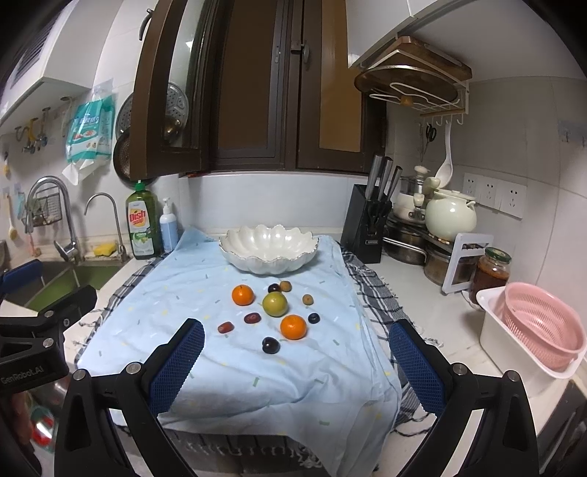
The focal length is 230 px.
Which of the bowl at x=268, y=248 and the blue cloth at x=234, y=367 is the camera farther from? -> The bowl.
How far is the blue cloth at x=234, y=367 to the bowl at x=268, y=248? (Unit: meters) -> About 0.460 m.
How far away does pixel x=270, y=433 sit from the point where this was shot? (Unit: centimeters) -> About 19.7 cm.
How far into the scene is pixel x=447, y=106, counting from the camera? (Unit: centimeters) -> About 45.2 cm.
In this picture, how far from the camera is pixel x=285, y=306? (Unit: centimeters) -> About 41.0 cm.
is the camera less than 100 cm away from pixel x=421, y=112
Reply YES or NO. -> YES.
